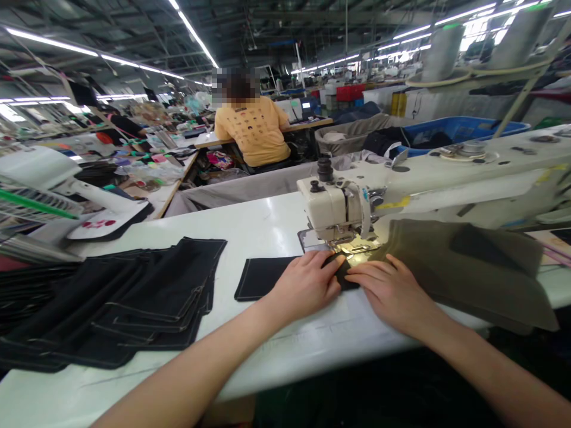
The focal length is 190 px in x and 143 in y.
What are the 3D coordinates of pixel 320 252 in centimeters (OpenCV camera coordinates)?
(6.5, 9.2, 33.2)

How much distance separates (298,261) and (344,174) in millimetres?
207

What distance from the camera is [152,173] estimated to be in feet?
3.31

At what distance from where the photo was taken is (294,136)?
1.74 meters

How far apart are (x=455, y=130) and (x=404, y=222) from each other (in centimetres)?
139.2

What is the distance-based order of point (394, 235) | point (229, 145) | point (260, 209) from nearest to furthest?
1. point (394, 235)
2. point (260, 209)
3. point (229, 145)

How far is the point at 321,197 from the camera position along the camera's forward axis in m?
0.21

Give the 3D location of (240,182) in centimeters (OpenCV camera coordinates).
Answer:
(-21.2, -20.2, 94.1)

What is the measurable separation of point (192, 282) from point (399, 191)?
41.2cm

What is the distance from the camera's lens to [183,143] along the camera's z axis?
2.06 metres

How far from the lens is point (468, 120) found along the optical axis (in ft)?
3.38

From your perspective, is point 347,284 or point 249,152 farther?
point 249,152

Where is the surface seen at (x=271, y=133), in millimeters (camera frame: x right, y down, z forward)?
(-87, -744, 1298)

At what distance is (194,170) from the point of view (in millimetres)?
1474

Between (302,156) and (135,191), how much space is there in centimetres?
142.7

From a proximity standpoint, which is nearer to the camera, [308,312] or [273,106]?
[308,312]

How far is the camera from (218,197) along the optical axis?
38.73 inches

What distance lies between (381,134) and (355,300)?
1.17 metres

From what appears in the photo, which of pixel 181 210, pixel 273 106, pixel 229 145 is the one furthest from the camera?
pixel 229 145

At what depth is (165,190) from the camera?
0.98m

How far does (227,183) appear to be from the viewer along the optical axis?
37.08 inches

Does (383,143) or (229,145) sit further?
(229,145)

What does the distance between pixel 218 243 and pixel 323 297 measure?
29.5cm
